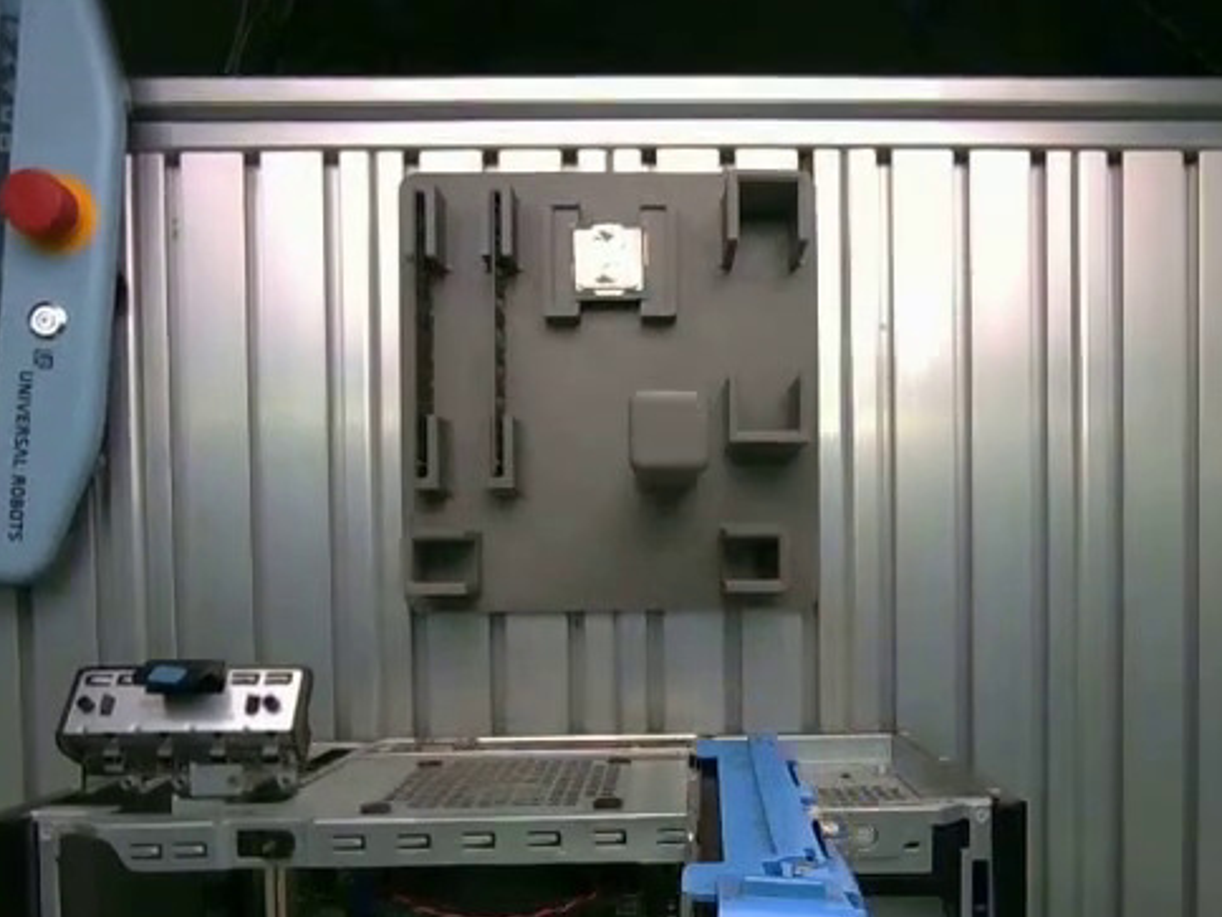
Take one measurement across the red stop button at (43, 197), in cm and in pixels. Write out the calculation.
Actual size ~ 2.9 cm
Opposite edges: (20, 233), (57, 178)
Apparent size = sqrt((57 - 20)**2 + (233 - 178)**2) = 66 px
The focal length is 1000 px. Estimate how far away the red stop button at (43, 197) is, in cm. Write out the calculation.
Depth = focal length * actual size / apparent size = 1000 * 2.9 / 66 = 43.9 cm
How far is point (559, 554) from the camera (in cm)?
49.8
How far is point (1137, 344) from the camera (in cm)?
51.1
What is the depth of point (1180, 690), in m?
0.52
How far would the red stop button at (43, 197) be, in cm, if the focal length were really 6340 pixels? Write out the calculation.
Depth = focal length * actual size / apparent size = 6340 * 2.9 / 66 = 278.6 cm
